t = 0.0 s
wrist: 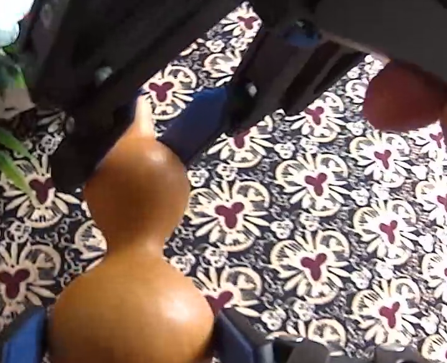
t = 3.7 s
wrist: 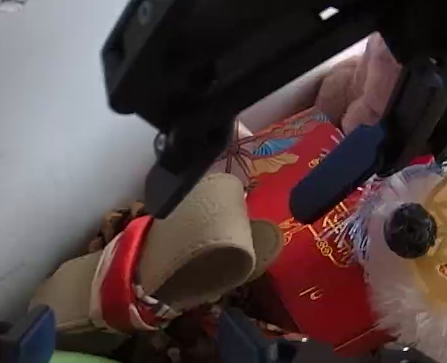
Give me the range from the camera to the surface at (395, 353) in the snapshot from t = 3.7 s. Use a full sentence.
As far as I can tell, the surface at (395, 353) in the snapshot from t = 3.7 s is 9.2 cm from the camera.
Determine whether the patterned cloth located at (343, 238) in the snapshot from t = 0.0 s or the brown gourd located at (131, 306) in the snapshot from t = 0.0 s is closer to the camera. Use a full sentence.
Between the brown gourd located at (131, 306) in the snapshot from t = 0.0 s and the patterned cloth located at (343, 238) in the snapshot from t = 0.0 s, the nearer to the camera turns out to be the brown gourd.
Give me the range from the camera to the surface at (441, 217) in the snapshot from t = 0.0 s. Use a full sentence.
The distance from the camera to the surface at (441, 217) in the snapshot from t = 0.0 s is 26.5 cm.
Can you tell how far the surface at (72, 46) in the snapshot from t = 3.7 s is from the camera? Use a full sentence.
The range from the camera to the surface at (72, 46) in the snapshot from t = 3.7 s is 17.7 cm.
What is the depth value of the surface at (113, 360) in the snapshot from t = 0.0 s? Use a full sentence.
Along the camera's viewing axis, the surface at (113, 360) in the snapshot from t = 0.0 s is 11.1 cm out.
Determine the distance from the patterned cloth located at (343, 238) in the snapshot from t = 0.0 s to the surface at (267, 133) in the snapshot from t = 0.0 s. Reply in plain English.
Straight-line distance, the patterned cloth located at (343, 238) in the snapshot from t = 0.0 s to the surface at (267, 133) in the snapshot from t = 0.0 s: 7.0 cm.
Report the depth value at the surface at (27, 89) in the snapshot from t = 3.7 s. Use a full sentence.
The surface at (27, 89) in the snapshot from t = 3.7 s appears at a camera distance of 17.3 cm.
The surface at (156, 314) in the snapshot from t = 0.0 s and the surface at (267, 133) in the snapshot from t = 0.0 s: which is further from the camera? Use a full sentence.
Of the surface at (156, 314) in the snapshot from t = 0.0 s and the surface at (267, 133) in the snapshot from t = 0.0 s, the one sitting further away is the surface at (267, 133) in the snapshot from t = 0.0 s.
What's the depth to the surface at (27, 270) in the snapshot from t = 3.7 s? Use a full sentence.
The camera sees the surface at (27, 270) in the snapshot from t = 3.7 s at a depth of 22.2 cm.
